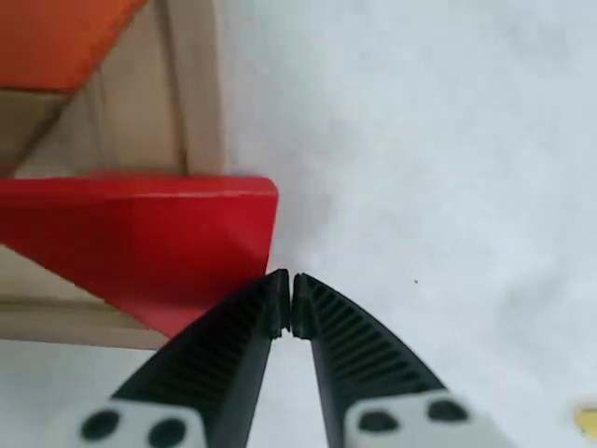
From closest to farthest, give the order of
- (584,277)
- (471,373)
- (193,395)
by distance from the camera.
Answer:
(193,395)
(584,277)
(471,373)

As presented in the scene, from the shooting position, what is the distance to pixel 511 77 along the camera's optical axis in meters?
0.099

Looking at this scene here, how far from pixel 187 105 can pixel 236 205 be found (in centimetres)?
2.8

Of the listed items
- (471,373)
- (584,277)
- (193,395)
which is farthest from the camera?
(471,373)

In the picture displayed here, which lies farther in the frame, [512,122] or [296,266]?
[296,266]

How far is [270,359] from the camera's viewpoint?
158 mm

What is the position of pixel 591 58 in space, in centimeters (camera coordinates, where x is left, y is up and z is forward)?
(-6.8, 3.6, 9.6)

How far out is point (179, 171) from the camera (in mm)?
119

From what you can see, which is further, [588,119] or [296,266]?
[296,266]

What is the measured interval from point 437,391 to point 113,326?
112 mm

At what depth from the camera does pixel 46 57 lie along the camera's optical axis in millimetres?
100

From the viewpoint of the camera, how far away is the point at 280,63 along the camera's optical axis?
0.101 m

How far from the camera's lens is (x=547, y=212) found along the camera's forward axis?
0.385 feet

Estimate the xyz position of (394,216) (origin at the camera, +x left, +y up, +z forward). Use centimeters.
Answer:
(-2.9, 0.0, 12.1)

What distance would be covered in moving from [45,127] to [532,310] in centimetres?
15.4

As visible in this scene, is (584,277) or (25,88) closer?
(25,88)

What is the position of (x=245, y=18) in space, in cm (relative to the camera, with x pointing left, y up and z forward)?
(1.1, 4.5, 9.6)

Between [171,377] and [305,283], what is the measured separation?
0.046 metres

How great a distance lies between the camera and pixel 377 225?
0.405 ft

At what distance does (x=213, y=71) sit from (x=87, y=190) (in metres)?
0.045

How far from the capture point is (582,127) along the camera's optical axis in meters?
0.104

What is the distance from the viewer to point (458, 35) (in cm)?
9.5

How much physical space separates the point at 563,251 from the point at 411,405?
3.07 inches
